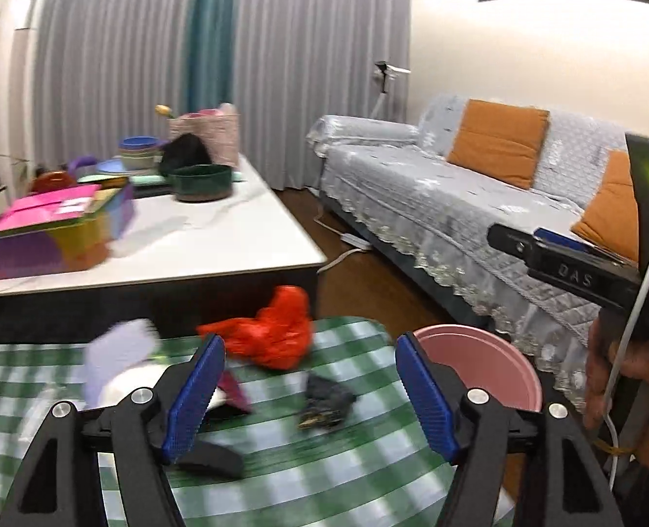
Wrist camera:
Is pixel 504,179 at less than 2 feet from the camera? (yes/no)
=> No.
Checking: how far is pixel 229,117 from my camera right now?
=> About 2.6 feet.
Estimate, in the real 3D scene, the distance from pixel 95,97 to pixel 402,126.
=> About 7.1 feet.
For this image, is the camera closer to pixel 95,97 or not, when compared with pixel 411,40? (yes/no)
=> Yes.
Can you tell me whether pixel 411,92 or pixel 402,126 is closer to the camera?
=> Pixel 402,126.
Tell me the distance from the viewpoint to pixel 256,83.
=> About 6.0 feet.
